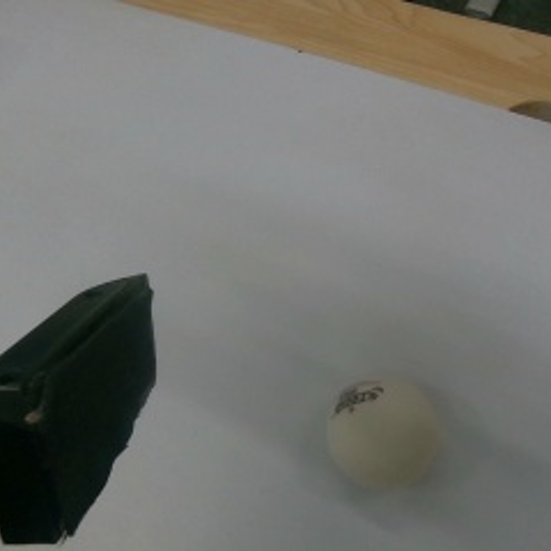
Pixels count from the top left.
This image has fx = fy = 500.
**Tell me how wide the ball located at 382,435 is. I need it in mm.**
40 millimeters

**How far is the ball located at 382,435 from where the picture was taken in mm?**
168 millimeters

